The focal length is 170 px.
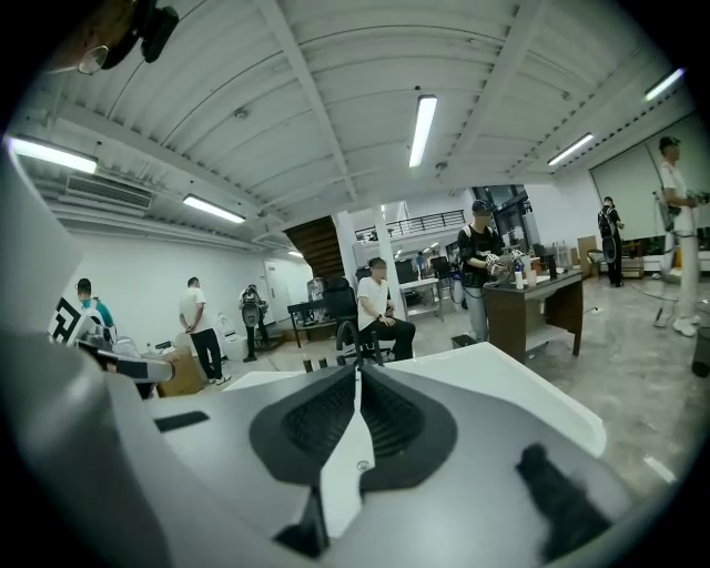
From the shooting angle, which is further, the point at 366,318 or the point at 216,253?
the point at 216,253

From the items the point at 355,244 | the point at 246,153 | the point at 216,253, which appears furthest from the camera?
the point at 355,244

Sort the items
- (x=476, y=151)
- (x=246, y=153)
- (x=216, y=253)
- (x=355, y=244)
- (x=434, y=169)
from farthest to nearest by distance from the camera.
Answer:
(x=355, y=244)
(x=216, y=253)
(x=434, y=169)
(x=476, y=151)
(x=246, y=153)

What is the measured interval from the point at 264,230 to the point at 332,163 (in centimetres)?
249.4

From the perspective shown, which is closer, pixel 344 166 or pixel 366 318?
pixel 366 318

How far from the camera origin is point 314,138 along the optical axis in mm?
1707

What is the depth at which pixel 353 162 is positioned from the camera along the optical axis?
2381mm

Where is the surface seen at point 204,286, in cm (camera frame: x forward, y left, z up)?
(288.5, 332.1, -6.7)

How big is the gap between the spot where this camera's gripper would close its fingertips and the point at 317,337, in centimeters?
379.5

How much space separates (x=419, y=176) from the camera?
9.990 ft

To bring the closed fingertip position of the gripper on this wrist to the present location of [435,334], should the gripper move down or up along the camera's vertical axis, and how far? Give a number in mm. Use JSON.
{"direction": "down", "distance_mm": 763}

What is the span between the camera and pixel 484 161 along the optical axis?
2468 millimetres

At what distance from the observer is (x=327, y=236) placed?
14.698 ft

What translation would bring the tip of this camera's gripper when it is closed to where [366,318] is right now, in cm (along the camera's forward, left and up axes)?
(169.2, -10.2, -33.2)

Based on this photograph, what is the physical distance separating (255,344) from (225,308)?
1.106 m

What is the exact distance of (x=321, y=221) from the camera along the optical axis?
4099 millimetres

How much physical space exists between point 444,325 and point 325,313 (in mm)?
2513

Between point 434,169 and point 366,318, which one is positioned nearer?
point 366,318

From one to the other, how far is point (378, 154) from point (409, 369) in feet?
9.524

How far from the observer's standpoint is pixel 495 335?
119.9 centimetres

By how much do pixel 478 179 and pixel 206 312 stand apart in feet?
21.713

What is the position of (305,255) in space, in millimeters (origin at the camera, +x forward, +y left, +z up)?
(4948, 1597, 855)

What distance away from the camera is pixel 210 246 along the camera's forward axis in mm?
3116

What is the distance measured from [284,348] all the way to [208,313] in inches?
72.99

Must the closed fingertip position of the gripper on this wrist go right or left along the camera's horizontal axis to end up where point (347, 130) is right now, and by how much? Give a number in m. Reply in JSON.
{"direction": "left", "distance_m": 0.122}

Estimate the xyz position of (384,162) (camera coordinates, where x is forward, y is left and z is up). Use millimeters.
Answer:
(2481, -451, 2072)

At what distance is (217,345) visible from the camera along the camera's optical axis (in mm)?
2149
